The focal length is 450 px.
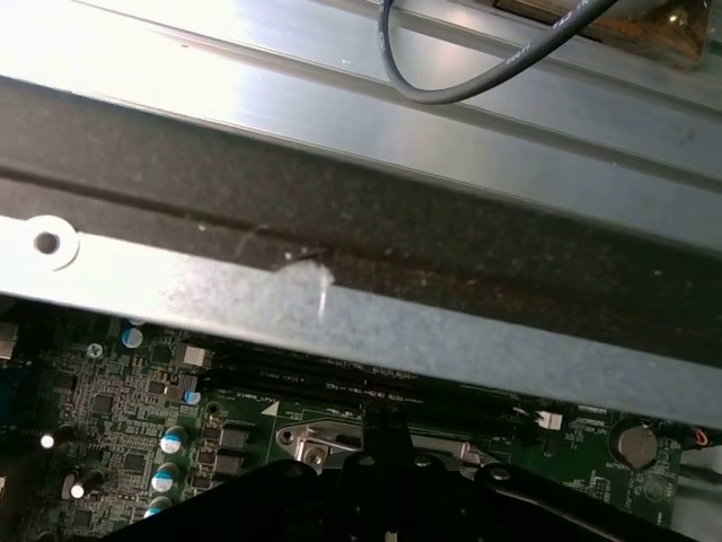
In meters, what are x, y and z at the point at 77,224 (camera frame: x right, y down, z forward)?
(-0.026, -0.005, 0.040)

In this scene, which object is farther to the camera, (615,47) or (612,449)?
(615,47)

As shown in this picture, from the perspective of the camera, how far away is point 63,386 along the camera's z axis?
6.98 inches

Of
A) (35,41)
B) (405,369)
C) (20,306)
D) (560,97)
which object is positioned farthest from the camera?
(560,97)

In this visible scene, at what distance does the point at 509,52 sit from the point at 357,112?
0.090m

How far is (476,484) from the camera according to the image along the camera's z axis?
0.100 metres

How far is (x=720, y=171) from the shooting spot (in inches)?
9.99

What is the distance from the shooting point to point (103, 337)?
0.595 ft

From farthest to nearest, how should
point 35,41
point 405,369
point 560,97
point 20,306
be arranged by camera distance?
point 560,97
point 35,41
point 20,306
point 405,369

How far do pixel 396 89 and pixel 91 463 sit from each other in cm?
21.9

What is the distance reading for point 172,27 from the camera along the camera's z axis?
21.2 cm

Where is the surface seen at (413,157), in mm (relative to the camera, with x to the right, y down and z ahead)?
(28, -62, 228)

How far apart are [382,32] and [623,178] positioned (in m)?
0.152

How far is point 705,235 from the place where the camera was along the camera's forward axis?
0.823 ft

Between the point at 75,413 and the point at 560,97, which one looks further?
the point at 560,97

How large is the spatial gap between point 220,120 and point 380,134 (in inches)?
3.10

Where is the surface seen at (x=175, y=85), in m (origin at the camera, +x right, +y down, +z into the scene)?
(-0.088, -0.093, 0.212)

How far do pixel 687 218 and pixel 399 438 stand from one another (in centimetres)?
22.6

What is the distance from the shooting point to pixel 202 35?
214 mm

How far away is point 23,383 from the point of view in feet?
0.569

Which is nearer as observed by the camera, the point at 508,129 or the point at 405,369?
the point at 405,369

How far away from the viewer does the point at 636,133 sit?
24.7 cm

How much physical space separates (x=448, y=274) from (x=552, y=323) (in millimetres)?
13
